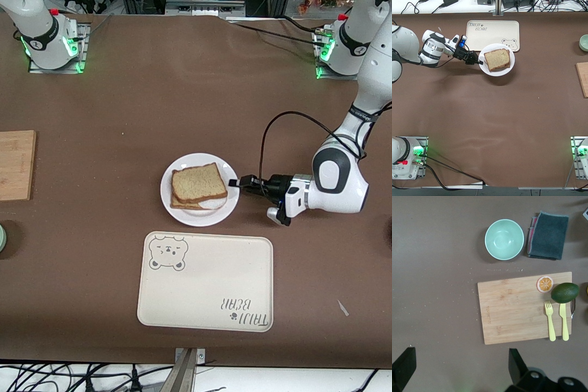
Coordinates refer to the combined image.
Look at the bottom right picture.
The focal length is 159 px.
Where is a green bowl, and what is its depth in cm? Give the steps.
Position in the image: (503, 239)
Endpoints: (490, 254), (519, 225)
Size in the image = √((519 - 490)² + (254 - 225)²) = 41 px
Physical size ≈ 12.1 cm
Depth = focal length × physical size / size in the image = 159 × 12.1 / 41 = 46.9 cm
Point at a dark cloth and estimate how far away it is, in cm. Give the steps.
Position in the image: (548, 229)
Endpoints: (543, 259), (550, 214)
Size in the image = √((550 - 543)² + (259 - 214)²) = 46 px
Physical size ≈ 14.1 cm
Depth = focal length × physical size / size in the image = 159 × 14.1 / 46 = 48.7 cm
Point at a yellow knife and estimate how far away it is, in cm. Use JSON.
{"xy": [564, 321], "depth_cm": 57.1}
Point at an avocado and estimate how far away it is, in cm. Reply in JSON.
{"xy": [564, 292], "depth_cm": 49.5}
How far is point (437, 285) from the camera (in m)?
0.56
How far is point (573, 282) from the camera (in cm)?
55.9
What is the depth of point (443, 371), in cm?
63.7
